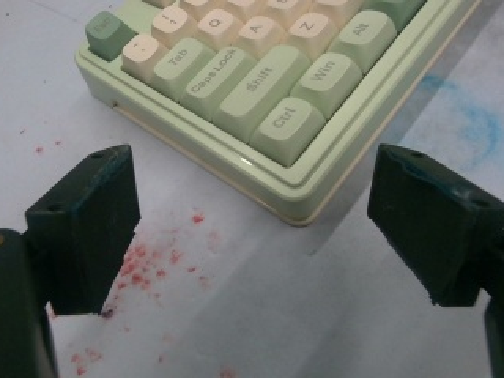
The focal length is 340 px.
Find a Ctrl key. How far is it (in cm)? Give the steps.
Location: (293, 123)
Opposite edges: (267, 155), (308, 104)
Span in pixels = √((308 - 267)² + (155 - 104)²) = 65 px
Real span ≈ 2.2 cm
Depth = focal length × real span / span in pixels = 340 × 2.2 / 65 = 11.5 cm
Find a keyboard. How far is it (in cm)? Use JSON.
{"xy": [266, 82], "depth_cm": 12.5}
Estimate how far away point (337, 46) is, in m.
0.126
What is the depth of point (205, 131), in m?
0.130
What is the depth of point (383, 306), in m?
0.108
